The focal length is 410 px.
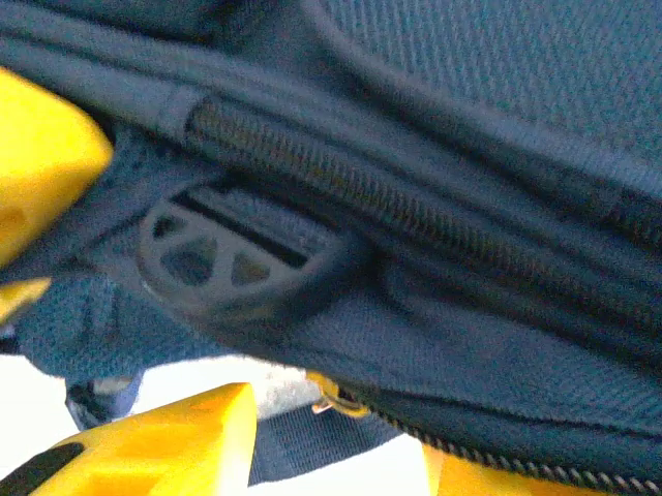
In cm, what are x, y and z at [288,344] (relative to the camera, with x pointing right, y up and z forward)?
(-0.8, -1.6, 6.9)

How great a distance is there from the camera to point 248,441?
0.088 m

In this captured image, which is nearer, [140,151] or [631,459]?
[631,459]

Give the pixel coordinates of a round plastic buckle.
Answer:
(239, 253)

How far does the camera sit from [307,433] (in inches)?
6.60

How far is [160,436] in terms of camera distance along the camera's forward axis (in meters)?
0.072

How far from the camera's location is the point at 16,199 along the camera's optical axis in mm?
62

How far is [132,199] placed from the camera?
0.076 metres

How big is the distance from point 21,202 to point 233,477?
6.1cm

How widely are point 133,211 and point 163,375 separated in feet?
0.469

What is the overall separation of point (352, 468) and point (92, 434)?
123mm

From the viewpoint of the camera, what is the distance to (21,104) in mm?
66

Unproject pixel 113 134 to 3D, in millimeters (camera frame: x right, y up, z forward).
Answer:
(-43, 22, 78)

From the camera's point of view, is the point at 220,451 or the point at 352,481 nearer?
the point at 220,451

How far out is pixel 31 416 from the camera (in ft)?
0.701

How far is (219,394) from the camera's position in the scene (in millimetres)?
84

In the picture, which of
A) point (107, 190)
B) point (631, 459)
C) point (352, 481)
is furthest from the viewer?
point (352, 481)

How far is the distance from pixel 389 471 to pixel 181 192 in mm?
141
